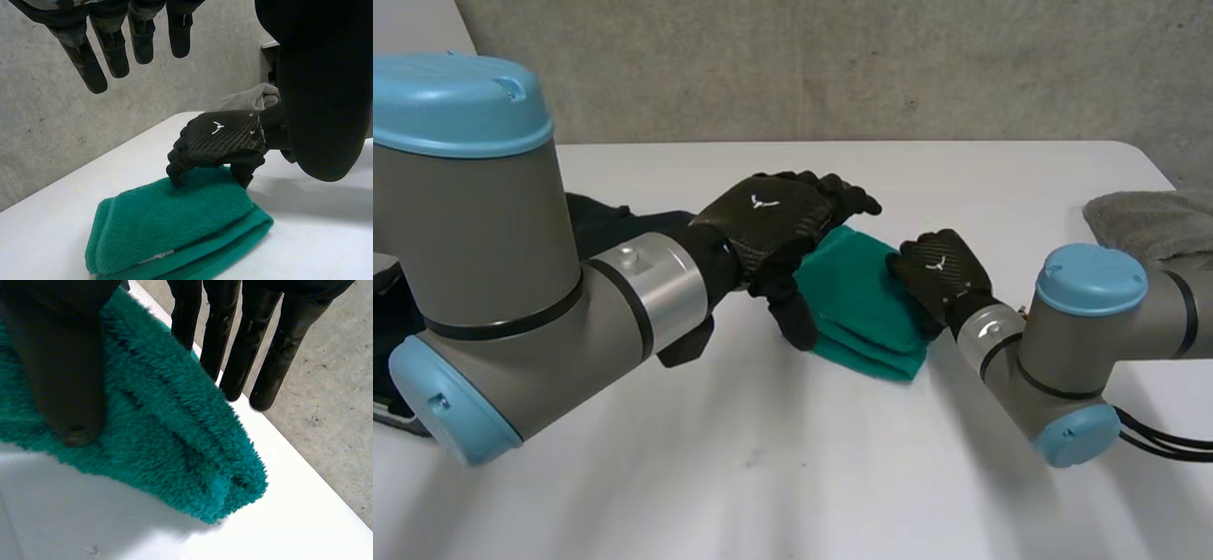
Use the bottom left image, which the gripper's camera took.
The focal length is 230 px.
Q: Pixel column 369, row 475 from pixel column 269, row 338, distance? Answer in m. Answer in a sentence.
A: The straight-line distance between pixel column 369, row 475 and pixel column 269, row 338 is 0.362 m.
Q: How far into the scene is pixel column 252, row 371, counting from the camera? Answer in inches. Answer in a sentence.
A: Pixel column 252, row 371 lies at roughly 22.8 in from the camera.
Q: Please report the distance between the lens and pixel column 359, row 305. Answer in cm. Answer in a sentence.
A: Along the camera's viewing axis, pixel column 359, row 305 is 46.0 cm out.
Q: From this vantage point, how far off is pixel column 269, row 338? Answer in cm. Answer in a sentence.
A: The camera sees pixel column 269, row 338 at a depth of 55.3 cm.
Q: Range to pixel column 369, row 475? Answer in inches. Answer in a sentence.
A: Pixel column 369, row 475 sits 17.8 in from the camera.
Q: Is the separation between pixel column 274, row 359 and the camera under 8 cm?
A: No.
